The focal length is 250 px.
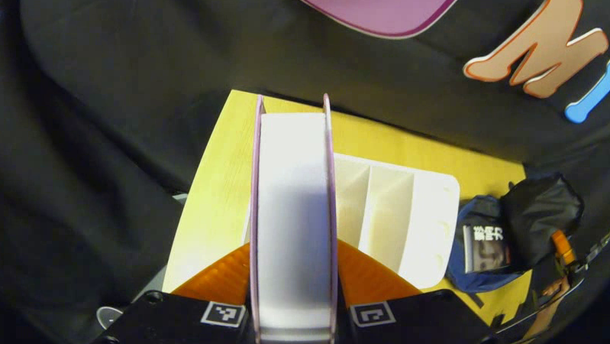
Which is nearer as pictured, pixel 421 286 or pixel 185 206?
pixel 421 286

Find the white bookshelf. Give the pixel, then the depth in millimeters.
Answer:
(404,213), 374 millimeters

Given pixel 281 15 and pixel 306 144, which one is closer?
pixel 306 144

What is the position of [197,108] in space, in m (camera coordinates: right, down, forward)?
(-0.266, -0.170, 0.541)

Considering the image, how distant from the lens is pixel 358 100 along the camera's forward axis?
50.9cm

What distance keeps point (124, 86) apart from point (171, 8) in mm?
185

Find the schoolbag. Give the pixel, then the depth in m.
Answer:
(480,244), 0.469 m

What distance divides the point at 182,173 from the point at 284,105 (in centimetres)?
36.6

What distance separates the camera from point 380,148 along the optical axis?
1.962ft

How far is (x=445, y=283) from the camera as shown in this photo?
1.573ft

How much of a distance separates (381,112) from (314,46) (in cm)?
25.6

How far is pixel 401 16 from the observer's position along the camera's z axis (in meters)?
0.208

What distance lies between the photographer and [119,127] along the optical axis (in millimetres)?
403

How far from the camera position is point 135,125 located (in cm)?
43.5

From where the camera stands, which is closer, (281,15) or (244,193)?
(281,15)

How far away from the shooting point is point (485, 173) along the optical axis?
653 mm

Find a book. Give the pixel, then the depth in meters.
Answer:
(295, 220), 0.114 meters

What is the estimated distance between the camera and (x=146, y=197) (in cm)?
60.0

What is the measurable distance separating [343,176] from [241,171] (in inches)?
8.73

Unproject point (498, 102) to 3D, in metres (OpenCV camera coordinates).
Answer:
(0.424, -0.151, 0.385)
